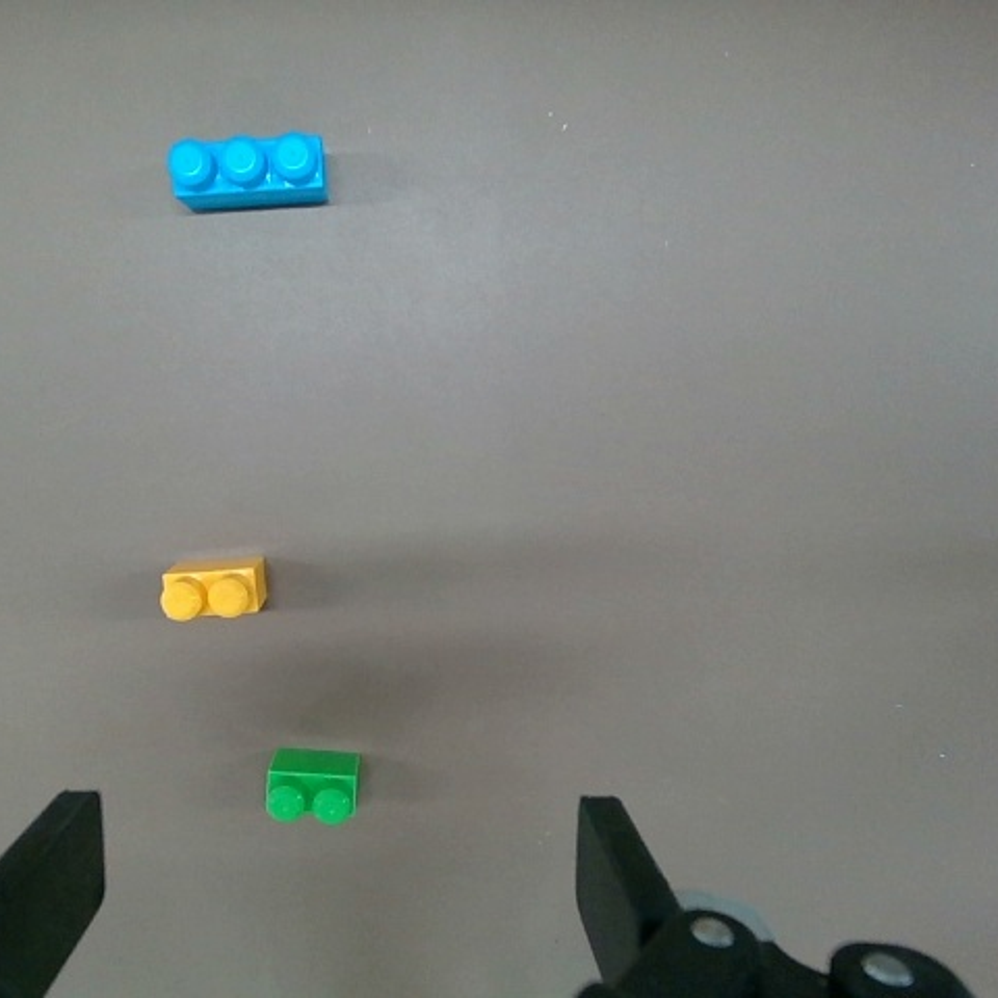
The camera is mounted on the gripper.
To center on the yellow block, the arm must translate left.
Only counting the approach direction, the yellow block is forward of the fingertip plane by 370 millimeters.
